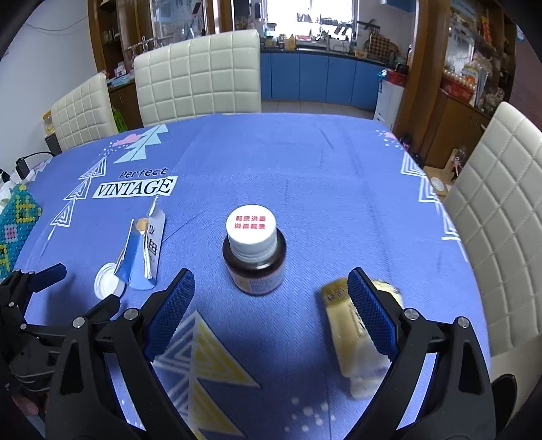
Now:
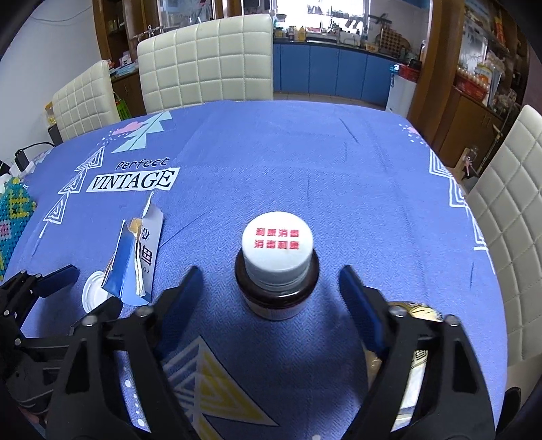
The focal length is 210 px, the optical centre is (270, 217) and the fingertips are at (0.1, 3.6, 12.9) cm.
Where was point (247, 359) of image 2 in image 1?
[234, 328]
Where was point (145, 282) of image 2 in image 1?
[151, 268]
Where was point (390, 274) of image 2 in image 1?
[356, 259]
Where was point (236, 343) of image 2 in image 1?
[225, 315]
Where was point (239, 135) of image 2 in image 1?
[228, 147]
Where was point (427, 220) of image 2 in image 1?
[394, 214]
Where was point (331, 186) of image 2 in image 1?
[306, 188]
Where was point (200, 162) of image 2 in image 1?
[195, 171]
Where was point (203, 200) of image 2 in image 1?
[198, 203]
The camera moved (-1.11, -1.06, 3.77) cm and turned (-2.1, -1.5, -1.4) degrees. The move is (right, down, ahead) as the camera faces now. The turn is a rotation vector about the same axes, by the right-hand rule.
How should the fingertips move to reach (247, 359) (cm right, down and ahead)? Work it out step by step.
Same point in image 1: (234, 328)
Lens distortion: too large to triangulate
Depth by eye ~ 11.0 cm
Right of the camera ~ -1.5 cm
Down from the camera ~ 9.1 cm
Offset = (right, down, depth) - fingertips = (-1.5, 9.1, 11.0) - (0.1, 3.6, 12.9) = (-1.6, 5.5, -1.9) cm
Between the fingers? no
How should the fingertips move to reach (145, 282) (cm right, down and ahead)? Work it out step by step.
Same point in image 1: (151, 268)
Lens distortion: too large to triangulate
Depth by eye ~ 12.8 cm
Right of the camera ~ -9.2 cm
Down from the camera ~ 4.8 cm
Offset = (right, down, depth) - fingertips = (-9.2, 4.8, 12.8) - (0.1, 3.6, 12.9) = (-9.3, 1.2, -0.1) cm
Between the fingers? no
